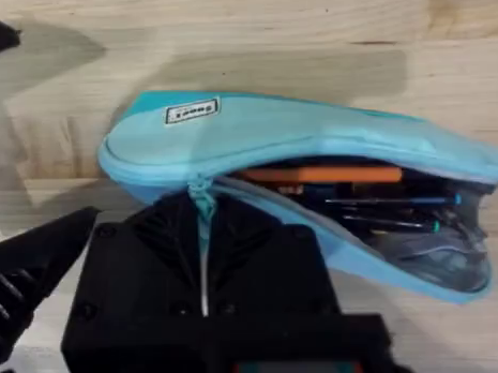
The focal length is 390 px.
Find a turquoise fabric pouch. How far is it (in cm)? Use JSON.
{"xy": [190, 136], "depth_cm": 20.2}
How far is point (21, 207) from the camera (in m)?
0.297
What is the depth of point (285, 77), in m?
0.270
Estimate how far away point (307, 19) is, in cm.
26.4
